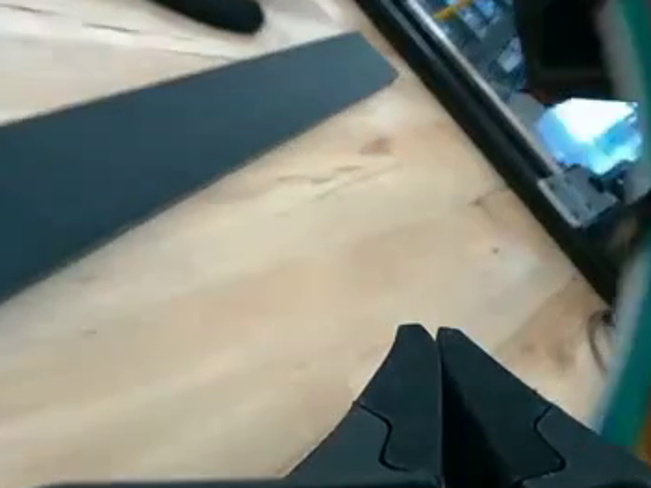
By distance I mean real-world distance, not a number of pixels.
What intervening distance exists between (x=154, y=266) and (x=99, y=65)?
0.352 feet

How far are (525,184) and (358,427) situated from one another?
0.467m

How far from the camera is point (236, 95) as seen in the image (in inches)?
12.72

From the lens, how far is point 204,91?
305mm

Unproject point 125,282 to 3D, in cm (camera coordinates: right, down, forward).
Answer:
(-6.7, 1.3, 21.1)

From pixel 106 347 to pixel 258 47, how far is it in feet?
0.813

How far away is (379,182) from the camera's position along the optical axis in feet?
1.220

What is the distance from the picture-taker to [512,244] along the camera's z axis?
44.6 cm

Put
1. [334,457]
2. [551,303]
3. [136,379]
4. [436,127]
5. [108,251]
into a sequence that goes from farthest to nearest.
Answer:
[436,127] → [551,303] → [108,251] → [136,379] → [334,457]

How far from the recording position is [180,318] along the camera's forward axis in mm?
216

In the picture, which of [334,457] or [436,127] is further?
[436,127]

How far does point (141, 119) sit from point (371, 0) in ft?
1.189

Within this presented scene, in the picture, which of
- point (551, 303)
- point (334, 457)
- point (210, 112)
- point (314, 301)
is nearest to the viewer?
point (334, 457)

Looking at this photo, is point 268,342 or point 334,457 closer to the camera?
point 334,457

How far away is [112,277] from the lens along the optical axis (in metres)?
0.209

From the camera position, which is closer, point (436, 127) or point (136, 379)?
point (136, 379)

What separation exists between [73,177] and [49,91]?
49 mm

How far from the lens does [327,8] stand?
0.507 meters

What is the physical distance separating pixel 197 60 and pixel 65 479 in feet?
0.754

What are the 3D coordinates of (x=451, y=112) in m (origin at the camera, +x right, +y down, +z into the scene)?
(0.114, -0.118, 0.533)

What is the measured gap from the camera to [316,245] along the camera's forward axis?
29.1cm

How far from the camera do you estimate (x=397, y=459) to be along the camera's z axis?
6.0 centimetres

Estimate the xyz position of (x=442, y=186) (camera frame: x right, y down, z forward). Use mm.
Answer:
(85, -41, 428)
